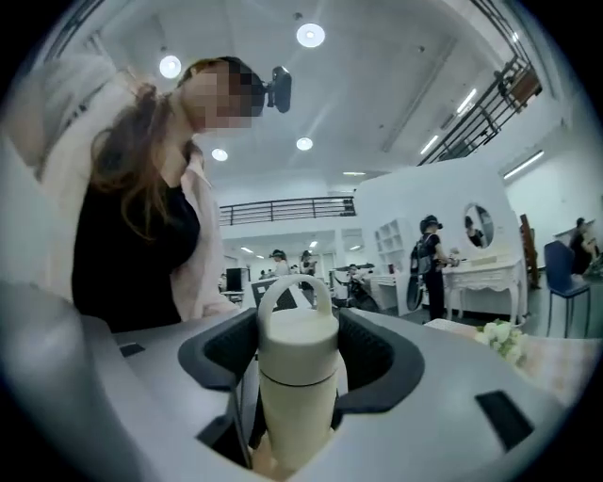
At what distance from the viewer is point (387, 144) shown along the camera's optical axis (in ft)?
12.290

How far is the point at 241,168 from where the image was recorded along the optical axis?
14.344ft

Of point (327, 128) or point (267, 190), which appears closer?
point (327, 128)

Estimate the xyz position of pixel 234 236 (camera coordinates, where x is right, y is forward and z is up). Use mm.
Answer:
(-2125, 4367, 50)

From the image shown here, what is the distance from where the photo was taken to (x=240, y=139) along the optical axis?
11.442 feet

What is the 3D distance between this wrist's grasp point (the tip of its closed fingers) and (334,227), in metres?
4.302

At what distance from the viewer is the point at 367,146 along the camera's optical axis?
153.46 inches

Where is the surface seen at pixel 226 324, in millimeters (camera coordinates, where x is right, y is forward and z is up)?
(-36, 60, -43)

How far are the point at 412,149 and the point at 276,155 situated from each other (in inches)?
184.94

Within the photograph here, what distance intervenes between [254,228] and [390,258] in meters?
3.842

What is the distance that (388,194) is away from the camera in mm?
2734

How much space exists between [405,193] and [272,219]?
3.629 meters

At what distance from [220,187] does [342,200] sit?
4.385 meters

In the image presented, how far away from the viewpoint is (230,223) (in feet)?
14.650

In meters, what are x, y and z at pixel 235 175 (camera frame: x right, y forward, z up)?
(-2.296, 4.563, 2.228)

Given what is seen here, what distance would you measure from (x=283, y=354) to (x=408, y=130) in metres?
5.755

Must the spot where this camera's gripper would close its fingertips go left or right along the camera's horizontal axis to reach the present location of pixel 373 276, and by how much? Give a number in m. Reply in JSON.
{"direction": "right", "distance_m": 1.677}

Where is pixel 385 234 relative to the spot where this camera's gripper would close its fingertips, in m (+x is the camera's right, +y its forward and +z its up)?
(1.907, 2.767, 0.129)

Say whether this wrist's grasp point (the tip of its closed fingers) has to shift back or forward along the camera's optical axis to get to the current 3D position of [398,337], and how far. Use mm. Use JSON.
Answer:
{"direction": "back", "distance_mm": 61}

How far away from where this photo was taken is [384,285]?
2.578 metres

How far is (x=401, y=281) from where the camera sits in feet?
7.022

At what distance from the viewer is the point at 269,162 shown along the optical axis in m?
4.280

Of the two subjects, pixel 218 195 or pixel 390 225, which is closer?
pixel 390 225

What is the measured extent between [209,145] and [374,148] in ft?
17.134
